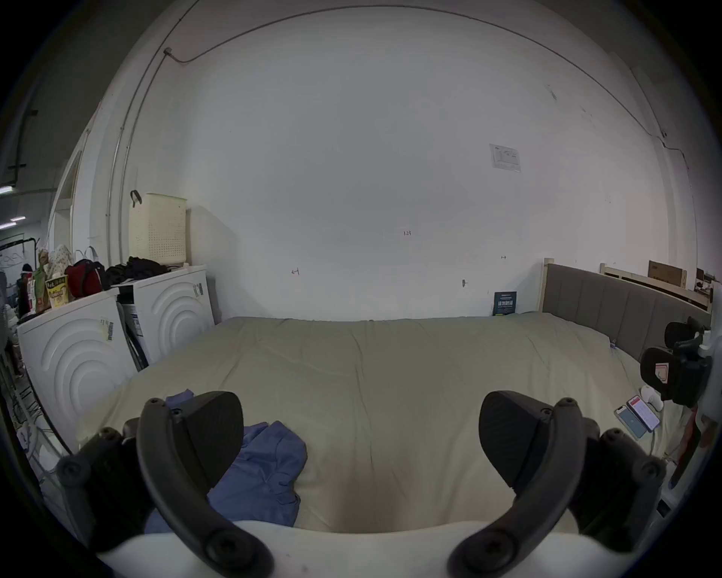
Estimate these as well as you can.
<question>depth from camera for the point at 259,202</question>
<answer>about 113.4 centimetres</answer>
<question>How far does the point at 436,245 lie from the point of view of this shot?</question>
<answer>about 112.3 centimetres</answer>
<question>Tell me whether the point at 319,360 is closer to the camera than the point at 395,155.</question>
<answer>yes</answer>
